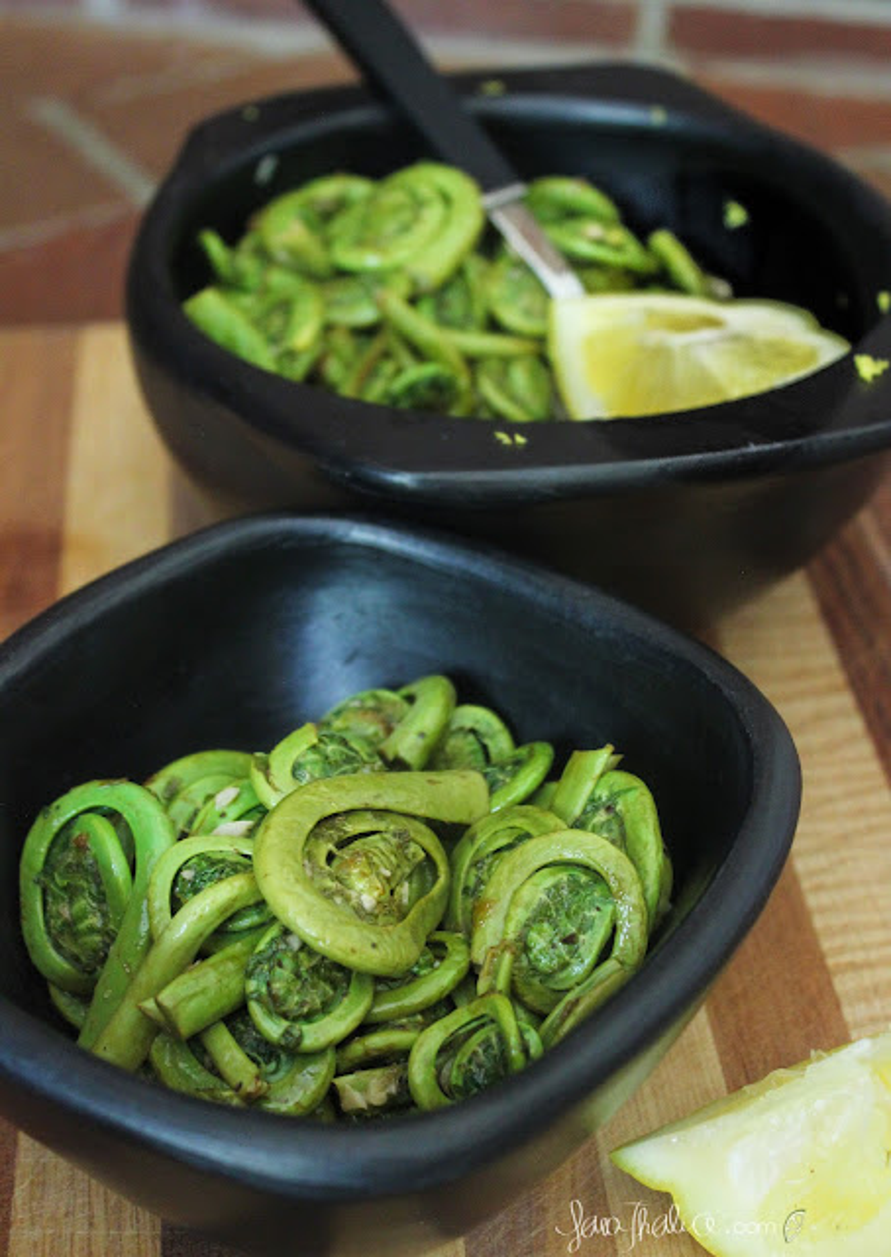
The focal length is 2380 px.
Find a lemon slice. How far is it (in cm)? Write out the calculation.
Pixel: (678, 352)
Opposite edges: (552, 356), (846, 344)
Size in pixels = √((846 - 552)² + (356 - 344)²) = 294 px
True size ≈ 6.5 cm
Depth = focal length · true size / size in pixels = 2380 · 6.5 / 294 = 52.6 cm
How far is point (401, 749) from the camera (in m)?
0.463
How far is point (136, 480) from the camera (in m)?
0.589
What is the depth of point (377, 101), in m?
0.590
